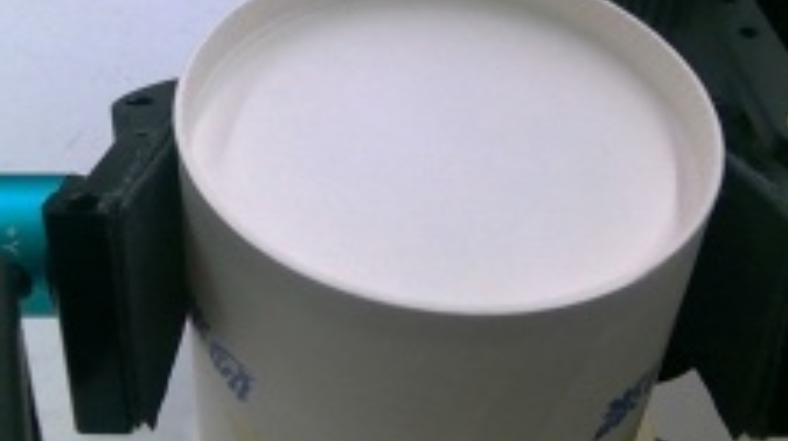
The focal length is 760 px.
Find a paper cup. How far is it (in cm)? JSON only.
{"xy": [446, 127], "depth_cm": 8.8}
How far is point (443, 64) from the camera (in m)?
0.096
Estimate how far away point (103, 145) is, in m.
0.343
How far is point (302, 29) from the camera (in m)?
0.100
